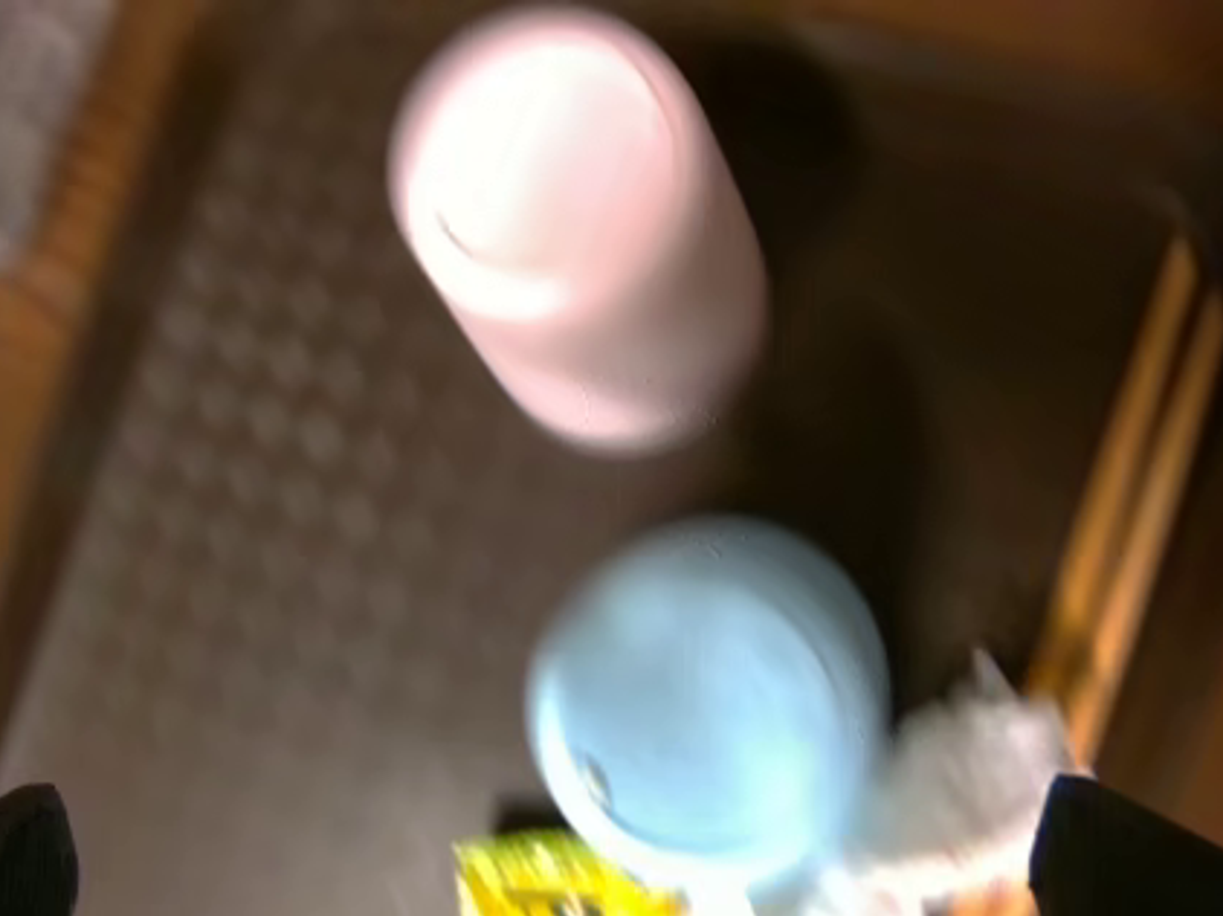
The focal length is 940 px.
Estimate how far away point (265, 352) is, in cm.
26.9
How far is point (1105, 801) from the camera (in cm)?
8.5
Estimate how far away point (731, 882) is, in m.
0.151
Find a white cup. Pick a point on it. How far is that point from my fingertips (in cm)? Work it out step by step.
Where the fingertips would meet: pixel (554, 863), depth ≈ 9.5 cm
White cup: pixel (575, 227), depth ≈ 16.5 cm
Ahead = object depth - fingertip depth = 16.5 - 9.5 = 7.0 cm
Right of the fingertips ≈ 0.3 cm
Down from the fingertips ≈ -8.6 cm
Total distance = sqrt(ahead^2 + right^2 + down^2) = sqrt(7.0^2 + 0.3^2 + (-8.6)^2) = 11.1 cm
